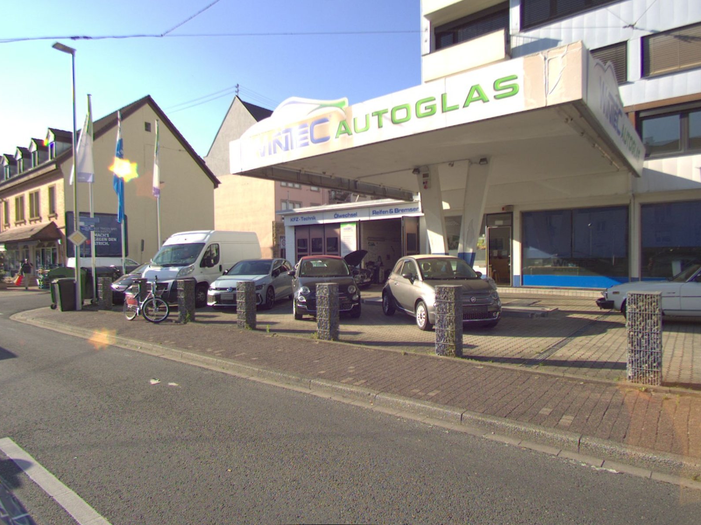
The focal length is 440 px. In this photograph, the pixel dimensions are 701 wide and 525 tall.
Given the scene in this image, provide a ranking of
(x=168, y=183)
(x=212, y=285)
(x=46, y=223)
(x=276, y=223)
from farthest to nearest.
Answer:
(x=276, y=223), (x=168, y=183), (x=46, y=223), (x=212, y=285)

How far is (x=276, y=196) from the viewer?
4099 cm

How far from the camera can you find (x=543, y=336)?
7985 mm

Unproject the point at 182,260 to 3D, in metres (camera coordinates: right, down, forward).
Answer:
(-5.84, -0.05, 14.96)

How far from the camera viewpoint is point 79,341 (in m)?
9.03

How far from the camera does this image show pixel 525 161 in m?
12.4

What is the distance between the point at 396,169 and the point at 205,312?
6904 millimetres

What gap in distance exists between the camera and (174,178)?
32697mm

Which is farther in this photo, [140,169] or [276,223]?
[276,223]

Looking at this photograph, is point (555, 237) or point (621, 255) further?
point (555, 237)

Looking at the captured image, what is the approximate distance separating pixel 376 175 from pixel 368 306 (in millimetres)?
3958

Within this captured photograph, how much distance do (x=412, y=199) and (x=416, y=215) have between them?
82.6 inches

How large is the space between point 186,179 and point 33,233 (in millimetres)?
10857

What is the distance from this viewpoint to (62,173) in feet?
87.1

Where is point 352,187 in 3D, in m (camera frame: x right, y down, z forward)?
(0.04, -2.51, 15.08)

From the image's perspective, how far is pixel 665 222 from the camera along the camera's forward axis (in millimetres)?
14134

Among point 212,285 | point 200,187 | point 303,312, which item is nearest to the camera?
point 303,312

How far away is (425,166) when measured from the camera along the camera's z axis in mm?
12513

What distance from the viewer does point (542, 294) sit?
15659mm

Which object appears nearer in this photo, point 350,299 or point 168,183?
point 350,299

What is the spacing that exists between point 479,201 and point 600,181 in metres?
5.56

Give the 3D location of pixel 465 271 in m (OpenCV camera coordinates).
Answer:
(2.45, 0.20, 9.41)

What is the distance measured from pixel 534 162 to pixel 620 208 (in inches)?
179
